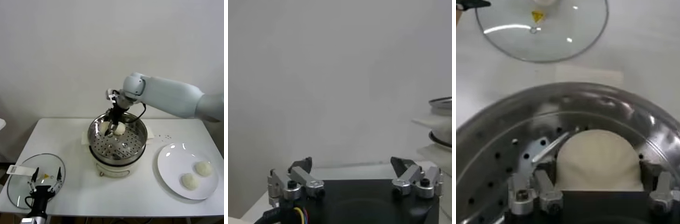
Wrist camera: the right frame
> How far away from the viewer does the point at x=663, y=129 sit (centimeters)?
I'd say 26.2 cm.
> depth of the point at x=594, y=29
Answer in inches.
21.3 in or so.
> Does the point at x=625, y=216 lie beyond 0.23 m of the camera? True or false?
false
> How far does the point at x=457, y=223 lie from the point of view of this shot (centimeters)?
Somewhere near 27.5 cm.
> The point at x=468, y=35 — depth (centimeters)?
It's about 53.5 cm away.
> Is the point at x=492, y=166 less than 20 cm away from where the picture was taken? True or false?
false
